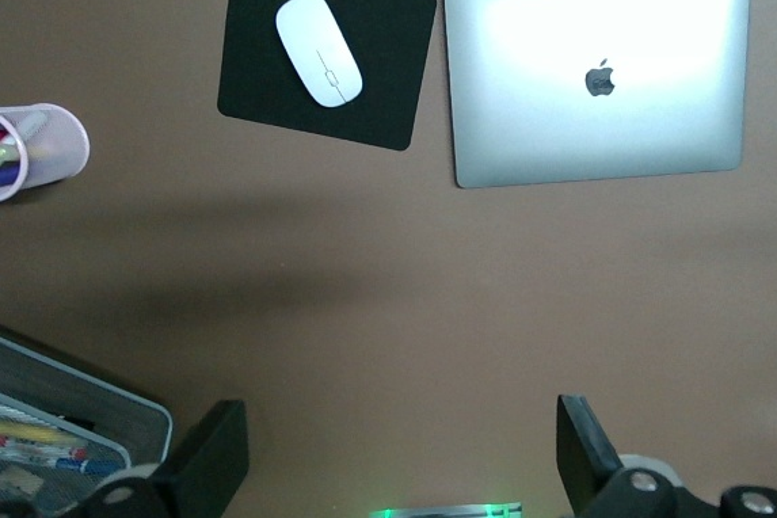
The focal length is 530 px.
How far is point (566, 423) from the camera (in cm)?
13.8
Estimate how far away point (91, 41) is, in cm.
53.6
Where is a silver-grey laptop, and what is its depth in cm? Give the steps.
Location: (589, 75)
Edge pixels: (451, 83), (744, 63)
Span in the image = sqrt((744 - 451)^2 + (83 - 63)^2) = 294 px
Real span ≈ 30.2 cm
Depth = focal length * real span / span in the image = 530 * 30.2 / 294 = 54.4 cm
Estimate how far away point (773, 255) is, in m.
0.585
